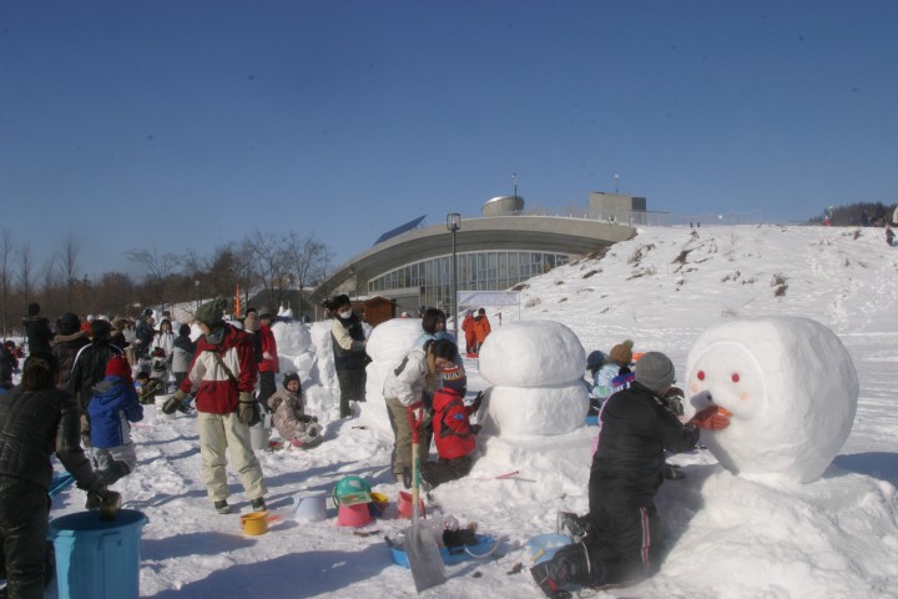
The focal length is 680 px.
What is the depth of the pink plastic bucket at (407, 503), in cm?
522.3
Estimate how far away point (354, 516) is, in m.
5.008
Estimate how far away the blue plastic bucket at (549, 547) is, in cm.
426.2
